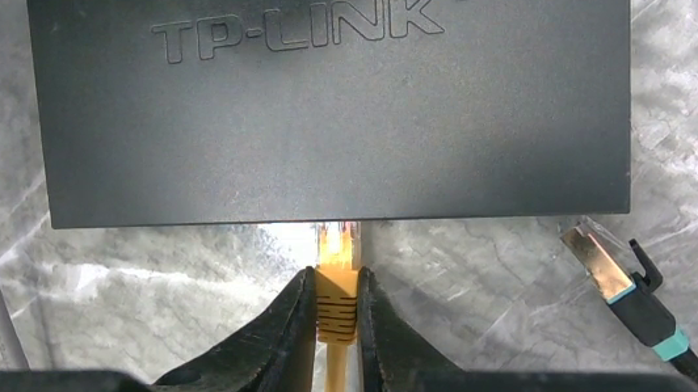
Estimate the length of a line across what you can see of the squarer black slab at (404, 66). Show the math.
Physical size ≈ 15.7 cm
Opposite edges: (36, 66), (629, 66)
Apparent size = 629 − 36 = 593 px
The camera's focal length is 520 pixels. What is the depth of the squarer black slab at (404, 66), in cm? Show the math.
Depth = focal length × physical size / apparent size = 520 × 15.7 / 593 = 13.8 cm
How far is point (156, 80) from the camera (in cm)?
13.9
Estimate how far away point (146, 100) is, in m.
0.140
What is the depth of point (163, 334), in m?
0.180
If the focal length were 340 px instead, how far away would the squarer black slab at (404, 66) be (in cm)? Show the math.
Depth = focal length × physical size / apparent size = 340 × 15.7 / 593 = 9.0 cm
